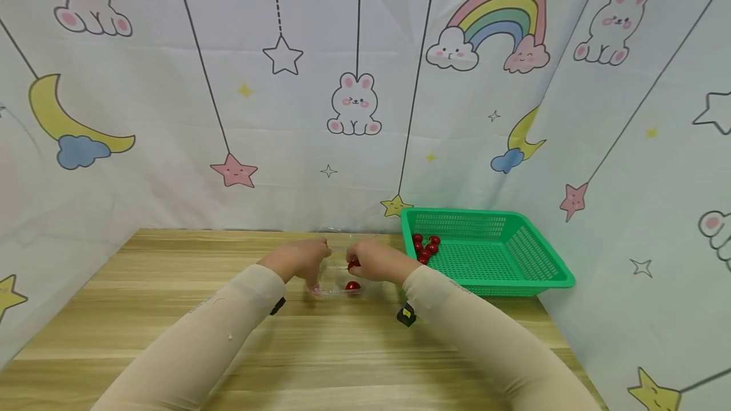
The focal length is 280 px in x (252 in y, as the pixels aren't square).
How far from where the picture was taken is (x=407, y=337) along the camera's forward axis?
1.795 feet

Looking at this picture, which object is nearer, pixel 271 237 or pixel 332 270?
pixel 332 270

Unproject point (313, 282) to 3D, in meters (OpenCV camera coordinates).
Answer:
(-0.112, 0.170, 0.550)

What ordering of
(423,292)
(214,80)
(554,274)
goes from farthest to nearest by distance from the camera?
(554,274)
(214,80)
(423,292)

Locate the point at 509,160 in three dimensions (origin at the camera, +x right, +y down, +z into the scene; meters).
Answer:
(0.336, -0.120, 0.677)

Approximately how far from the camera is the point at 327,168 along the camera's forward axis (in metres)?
0.677

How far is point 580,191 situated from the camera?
2.032ft

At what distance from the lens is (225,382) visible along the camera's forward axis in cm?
45.9

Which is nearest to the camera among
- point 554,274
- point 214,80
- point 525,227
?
point 214,80

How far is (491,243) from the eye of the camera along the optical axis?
792 mm

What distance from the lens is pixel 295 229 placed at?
2.590 ft

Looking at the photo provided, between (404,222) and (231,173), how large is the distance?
17.00 inches

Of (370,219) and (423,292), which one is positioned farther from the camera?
(370,219)

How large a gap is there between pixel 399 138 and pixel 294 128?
0.231 metres

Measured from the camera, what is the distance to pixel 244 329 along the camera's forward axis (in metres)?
0.386

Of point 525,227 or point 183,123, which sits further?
point 525,227

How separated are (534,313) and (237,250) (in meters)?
0.705

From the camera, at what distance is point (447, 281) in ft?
1.490

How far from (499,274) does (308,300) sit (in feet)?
1.547

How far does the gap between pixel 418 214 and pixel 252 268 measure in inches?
18.04

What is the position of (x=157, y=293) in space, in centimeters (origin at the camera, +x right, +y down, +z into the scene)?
(-44.2, 20.4, 58.0)

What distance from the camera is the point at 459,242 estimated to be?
2.614ft

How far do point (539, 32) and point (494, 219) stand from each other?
0.475 metres
